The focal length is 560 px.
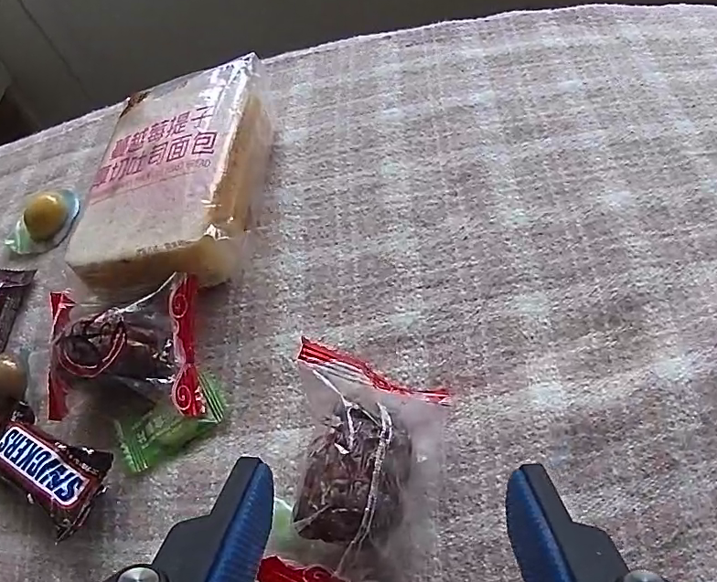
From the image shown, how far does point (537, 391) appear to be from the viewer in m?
0.183

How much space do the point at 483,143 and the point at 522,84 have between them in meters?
0.048

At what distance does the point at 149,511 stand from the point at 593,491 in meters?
0.159

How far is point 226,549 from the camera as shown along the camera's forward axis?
0.084 meters

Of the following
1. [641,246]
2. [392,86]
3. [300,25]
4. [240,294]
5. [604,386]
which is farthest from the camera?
[300,25]

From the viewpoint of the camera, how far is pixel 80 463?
0.631 ft

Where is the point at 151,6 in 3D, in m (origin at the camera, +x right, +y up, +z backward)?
(-0.271, 0.374, -0.634)

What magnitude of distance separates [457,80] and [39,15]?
0.654m

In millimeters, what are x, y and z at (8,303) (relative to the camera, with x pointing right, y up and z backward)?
(-185, -3, -256)

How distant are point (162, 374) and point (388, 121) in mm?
158

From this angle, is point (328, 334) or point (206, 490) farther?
point (328, 334)

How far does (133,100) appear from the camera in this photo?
26.9cm

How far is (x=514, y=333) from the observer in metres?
0.198

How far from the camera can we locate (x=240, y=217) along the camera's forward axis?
8.94 inches

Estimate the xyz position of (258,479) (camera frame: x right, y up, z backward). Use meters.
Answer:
(-0.020, -0.037, -0.106)

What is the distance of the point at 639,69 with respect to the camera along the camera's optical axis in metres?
0.254

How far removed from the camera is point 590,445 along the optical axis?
0.169m

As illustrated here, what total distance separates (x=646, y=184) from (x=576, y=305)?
0.232 feet

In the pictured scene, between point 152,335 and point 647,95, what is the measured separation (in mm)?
254

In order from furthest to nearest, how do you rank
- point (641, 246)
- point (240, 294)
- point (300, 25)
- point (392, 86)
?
1. point (300, 25)
2. point (392, 86)
3. point (240, 294)
4. point (641, 246)

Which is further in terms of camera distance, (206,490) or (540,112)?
(540,112)

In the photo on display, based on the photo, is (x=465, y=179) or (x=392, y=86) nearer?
(x=465, y=179)

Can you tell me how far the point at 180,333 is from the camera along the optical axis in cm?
21.2
